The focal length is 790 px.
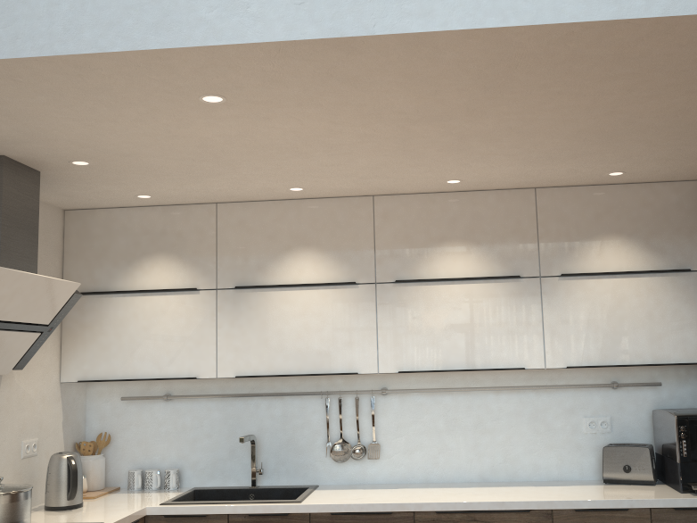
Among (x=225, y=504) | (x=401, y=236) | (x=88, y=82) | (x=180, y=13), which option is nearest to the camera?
(x=180, y=13)

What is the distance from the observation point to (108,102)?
8.81ft

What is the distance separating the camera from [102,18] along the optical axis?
7.47 ft

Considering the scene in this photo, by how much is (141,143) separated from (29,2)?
0.91 meters

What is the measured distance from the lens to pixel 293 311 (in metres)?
4.22

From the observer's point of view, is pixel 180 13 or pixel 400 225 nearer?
pixel 180 13

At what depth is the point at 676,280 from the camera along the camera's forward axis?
13.0ft

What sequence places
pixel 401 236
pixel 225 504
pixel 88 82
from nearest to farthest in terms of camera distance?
pixel 88 82 < pixel 225 504 < pixel 401 236

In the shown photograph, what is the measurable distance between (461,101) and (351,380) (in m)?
2.15

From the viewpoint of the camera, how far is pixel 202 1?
2.24 metres

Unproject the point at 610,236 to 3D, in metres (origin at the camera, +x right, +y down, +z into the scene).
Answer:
(1.36, -0.13, 4.04)

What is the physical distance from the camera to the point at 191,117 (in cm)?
286

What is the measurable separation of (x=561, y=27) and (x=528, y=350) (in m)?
2.22

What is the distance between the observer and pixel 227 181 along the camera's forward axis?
3861mm

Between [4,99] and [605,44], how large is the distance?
75.3 inches

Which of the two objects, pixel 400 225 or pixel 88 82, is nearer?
pixel 88 82

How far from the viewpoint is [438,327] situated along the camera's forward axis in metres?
4.10

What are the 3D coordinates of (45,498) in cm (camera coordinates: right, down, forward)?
(-147, 115, 392)

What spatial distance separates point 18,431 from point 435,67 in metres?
2.79

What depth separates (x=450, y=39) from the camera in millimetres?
2199

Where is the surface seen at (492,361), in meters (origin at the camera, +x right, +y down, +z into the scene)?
(0.74, 0.52, 4.05)

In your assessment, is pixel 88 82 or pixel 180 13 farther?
pixel 88 82

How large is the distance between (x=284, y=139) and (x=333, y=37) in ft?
3.32
